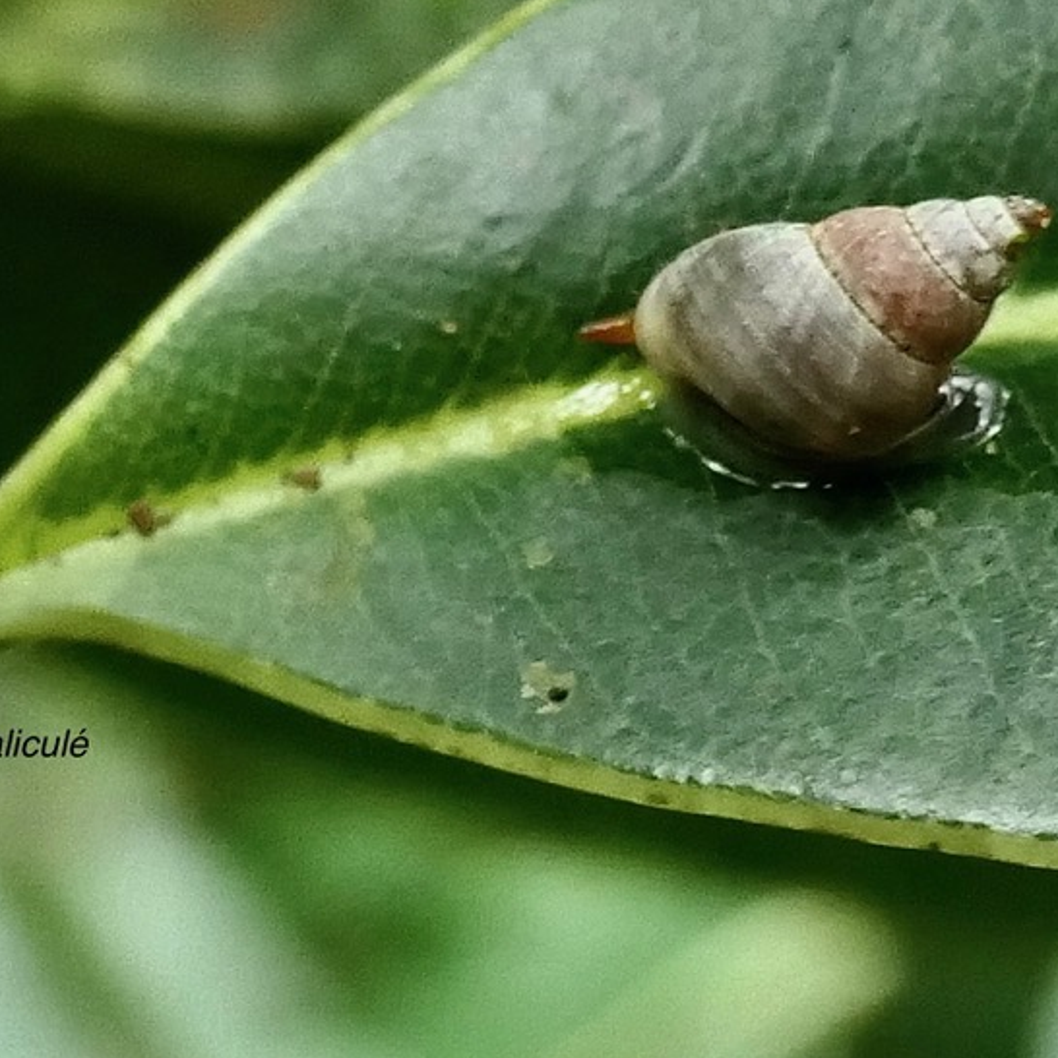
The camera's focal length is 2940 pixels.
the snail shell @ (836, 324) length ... 1 cm
